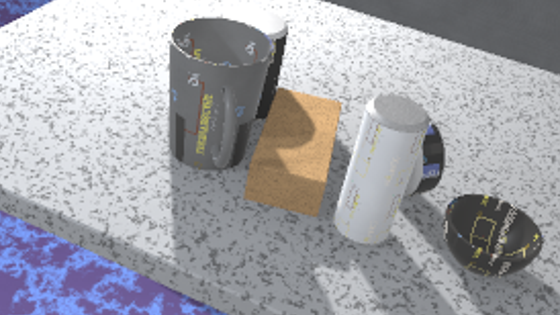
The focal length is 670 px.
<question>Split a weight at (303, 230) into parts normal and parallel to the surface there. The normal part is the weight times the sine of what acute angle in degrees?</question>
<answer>90</answer>
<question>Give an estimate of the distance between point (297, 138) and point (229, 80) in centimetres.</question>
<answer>10.2</answer>
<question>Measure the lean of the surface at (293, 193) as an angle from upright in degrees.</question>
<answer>0</answer>
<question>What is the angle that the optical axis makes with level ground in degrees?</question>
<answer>36</answer>
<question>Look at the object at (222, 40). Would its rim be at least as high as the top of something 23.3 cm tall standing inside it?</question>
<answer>No.</answer>
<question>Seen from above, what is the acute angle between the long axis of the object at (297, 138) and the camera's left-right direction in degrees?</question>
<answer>80</answer>
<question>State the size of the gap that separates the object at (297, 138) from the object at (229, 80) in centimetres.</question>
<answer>1.1</answer>
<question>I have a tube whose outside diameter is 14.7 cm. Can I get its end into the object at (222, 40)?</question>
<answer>No.</answer>
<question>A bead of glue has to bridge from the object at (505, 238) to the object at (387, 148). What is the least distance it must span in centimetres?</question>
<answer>4.1</answer>
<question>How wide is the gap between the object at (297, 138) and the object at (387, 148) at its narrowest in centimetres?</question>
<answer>1.5</answer>
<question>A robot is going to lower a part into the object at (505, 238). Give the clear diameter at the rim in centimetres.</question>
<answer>7.9</answer>
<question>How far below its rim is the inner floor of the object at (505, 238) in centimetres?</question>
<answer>3.6</answer>
